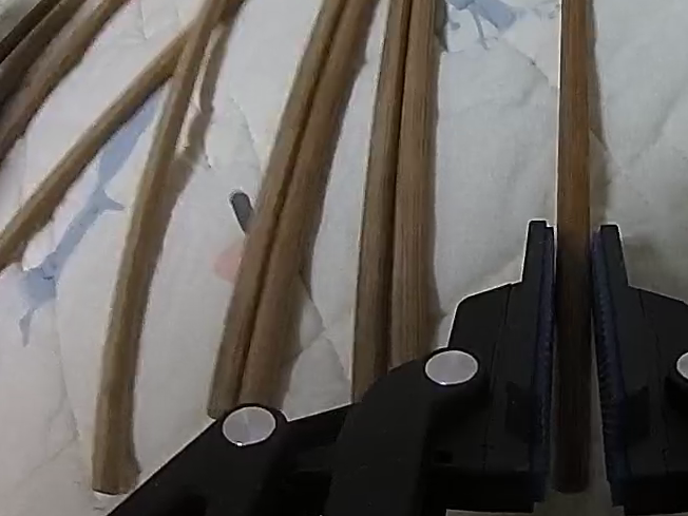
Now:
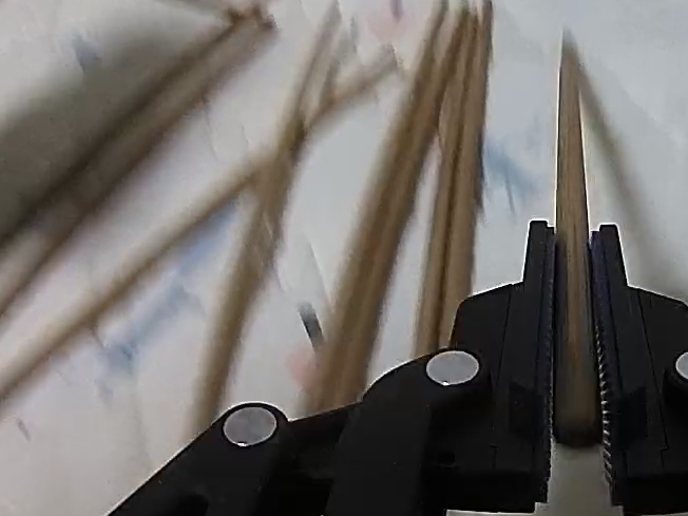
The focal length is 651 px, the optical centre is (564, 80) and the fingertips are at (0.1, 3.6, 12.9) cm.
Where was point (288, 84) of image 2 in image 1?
out of view
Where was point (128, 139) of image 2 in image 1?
[58, 48]
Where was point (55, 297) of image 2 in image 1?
out of view
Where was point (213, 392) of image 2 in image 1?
[132, 302]
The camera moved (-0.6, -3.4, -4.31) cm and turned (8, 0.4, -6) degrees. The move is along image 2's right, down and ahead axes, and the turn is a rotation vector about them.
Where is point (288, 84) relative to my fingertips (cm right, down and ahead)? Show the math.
Match in image 1: out of view, so can't triangulate
Estimated depth: about 28.0 cm
Right of the camera: about -12.7 cm
Down from the camera: about 0.2 cm
From the fingertips = (right, down, depth) - fingertips = (-12.7, 0.2, 28.0) - (0.1, 3.6, 12.9) = (-12.8, -3.4, 15.1) cm
Is that point where the fingertips would close? no
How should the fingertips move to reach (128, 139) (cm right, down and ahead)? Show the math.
Match in image 1: (58, 48)
Lens distortion: too large to triangulate
Estimated depth: about 24.9 cm
Right of the camera: about -20.0 cm
Down from the camera: about 2.7 cm
From the fingertips = (right, down, depth) - fingertips = (-20.0, 2.7, 24.9) - (0.1, 3.6, 12.9) = (-20.1, -0.9, 12.0) cm
Is that point where the fingertips would close? no
